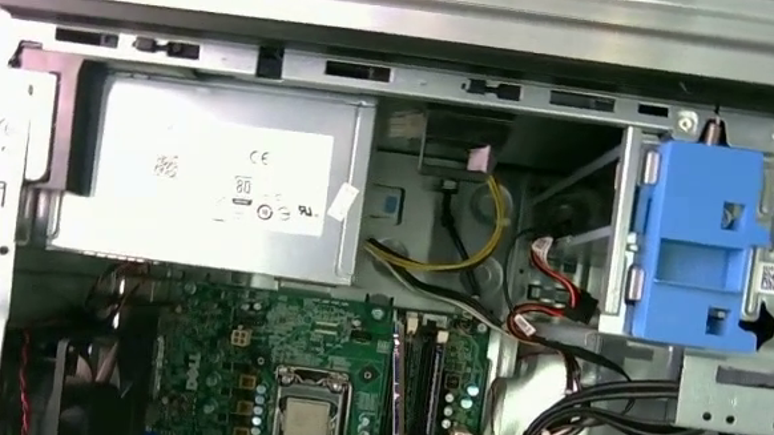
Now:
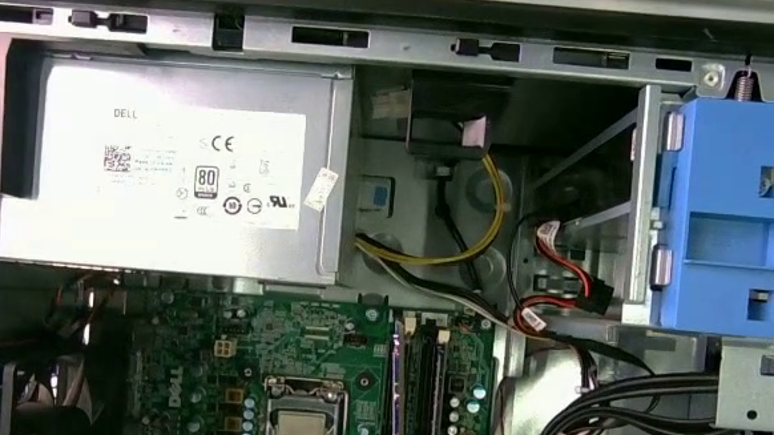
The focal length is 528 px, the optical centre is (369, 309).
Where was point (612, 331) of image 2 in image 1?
[595, 340]
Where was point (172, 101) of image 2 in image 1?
[216, 118]
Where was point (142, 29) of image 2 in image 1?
[195, 56]
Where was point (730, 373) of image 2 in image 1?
[690, 379]
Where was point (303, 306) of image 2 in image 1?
[315, 303]
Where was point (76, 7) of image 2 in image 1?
[140, 34]
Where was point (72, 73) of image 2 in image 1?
[131, 90]
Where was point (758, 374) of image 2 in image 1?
[714, 381]
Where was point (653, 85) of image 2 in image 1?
[635, 127]
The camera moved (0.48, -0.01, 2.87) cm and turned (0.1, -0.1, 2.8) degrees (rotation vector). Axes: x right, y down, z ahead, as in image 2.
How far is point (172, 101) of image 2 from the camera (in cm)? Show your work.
In image 1: (216, 118)
Lens distortion: small
Without the rotation = (216, 118) rotated by (-0.1, 0.1, -2.8) degrees = (208, 127)
Shift in x = 208 - 172 = 36 px
Pixels from centre = 208 - 369 = -161 px
Depth = (focal length · move right - pixels from centre · move ahead) / shift = (528 · 0.48 - (-161) · 2.87) / 36 = (253.44 - (-462.07)) / 36 = 715.51 / 36 = 19.9 cm
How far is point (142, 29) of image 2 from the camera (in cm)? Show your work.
In image 1: (195, 56)
Lens distortion: small
Without the rotation = (195, 56) rotated by (-0.1, 0.1, -2.8) degrees = (184, 66)
Shift in x = 184 - 142 = 42 px
Pixels from centre = 184 - 369 = -185 px
Depth = (focal length · move right - pixels from centre · move ahead) / shift = (528 · 0.48 - (-185) · 2.87) / 42 = (253.44 - (-530.95)) / 42 = 784.39 / 42 = 18.7 cm
